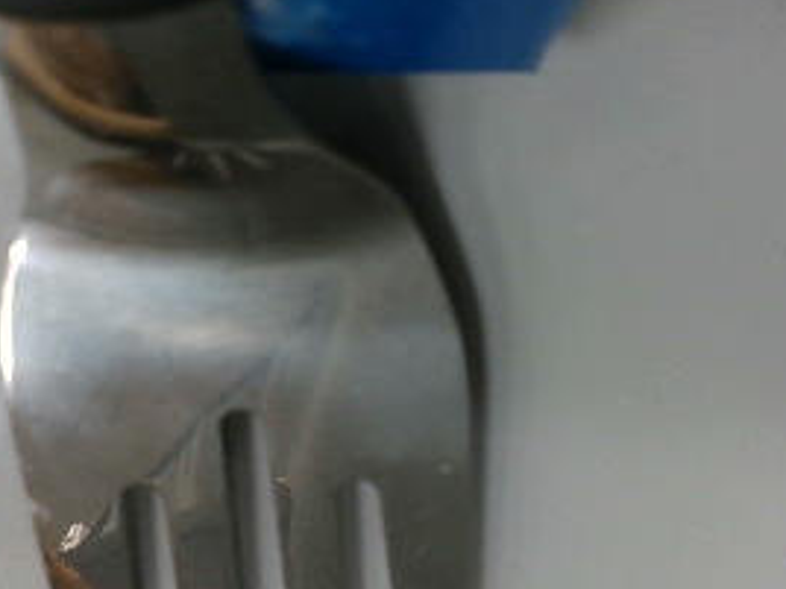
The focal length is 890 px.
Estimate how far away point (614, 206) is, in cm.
7.9
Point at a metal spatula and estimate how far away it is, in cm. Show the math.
Position in the image: (233, 350)
Opposite edges: (4, 307), (447, 307)
Apparent size = 447 − 4 = 443 px
Real size ≈ 3.9 cm
Depth = focal length × real size / apparent size = 890 × 3.9 / 443 = 7.8 cm
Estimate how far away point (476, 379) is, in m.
0.085
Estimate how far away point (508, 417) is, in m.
0.087
